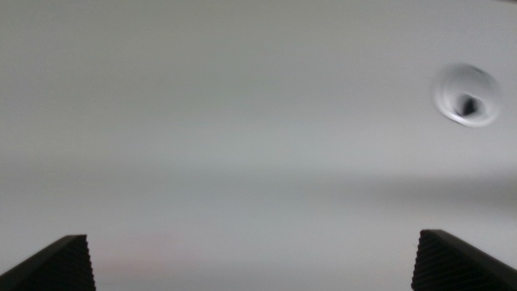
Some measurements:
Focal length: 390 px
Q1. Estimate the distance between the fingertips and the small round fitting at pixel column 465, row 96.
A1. Around 31.4 centimetres

